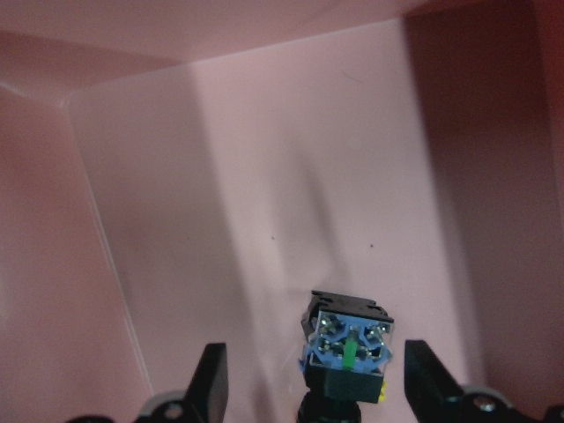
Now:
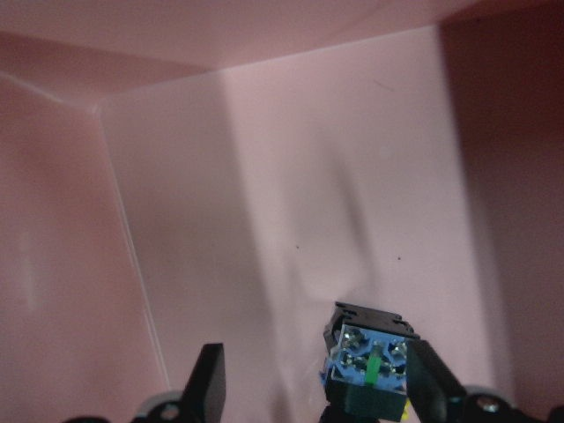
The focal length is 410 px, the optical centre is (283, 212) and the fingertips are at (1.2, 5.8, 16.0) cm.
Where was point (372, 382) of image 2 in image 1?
[349, 366]
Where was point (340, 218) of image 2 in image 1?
[313, 209]
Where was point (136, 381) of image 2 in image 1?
[118, 380]
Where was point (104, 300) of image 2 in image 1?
[80, 299]
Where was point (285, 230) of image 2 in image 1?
[259, 222]
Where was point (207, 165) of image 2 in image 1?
[180, 159]
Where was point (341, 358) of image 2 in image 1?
[319, 344]
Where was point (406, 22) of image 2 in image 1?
[371, 15]
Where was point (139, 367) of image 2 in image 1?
[120, 366]
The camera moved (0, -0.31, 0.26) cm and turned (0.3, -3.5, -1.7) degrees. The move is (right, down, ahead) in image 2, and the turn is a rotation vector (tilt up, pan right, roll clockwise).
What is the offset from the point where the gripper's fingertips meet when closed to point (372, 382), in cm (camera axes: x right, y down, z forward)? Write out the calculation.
Match in image 1: (349, 366)
Lens distortion: small
Without the rotation = (349, 366) rotated by (-0.3, 3.5, 1.7) degrees = (370, 373)
Shift in y = 373 - 382 = -9 px, too small to triangulate
Depth ≈ 16.9 cm
Right of the camera = (x - centre x) × depth / focal length = (372 - 283) × 16.9 / 410 = 3.7 cm
Down from the camera = (y - centre y) × depth / focal length = (382 - 212) × 16.9 / 410 = 7.0 cm
From the fingertips = (right, down, depth) - fingertips = (3.7, 7.0, 16.9) - (1.2, 5.8, 16.0) = (2.5, 1.2, 0.9) cm
Between the fingers? maybe
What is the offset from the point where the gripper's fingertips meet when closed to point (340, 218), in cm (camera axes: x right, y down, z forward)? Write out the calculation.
Match in image 1: (313, 209)
Lens distortion: small
Without the rotation = (313, 209) rotated by (-0.3, 3.5, 1.7) degrees = (338, 212)
Shift in y = 212 - 218 = -6 px, too small to triangulate
Depth ≈ 19.0 cm
Right of the camera = (x - centre x) × depth / focal length = (340 - 283) × 19.0 / 410 = 2.6 cm
Down from the camera = (y - centre y) × depth / focal length = (218 - 212) × 19.0 / 410 = 0.3 cm
From the fingertips = (right, down, depth) - fingertips = (2.6, 0.3, 19.0) - (1.2, 5.8, 16.0) = (1.4, -5.5, 3.0) cm
Between the fingers? no
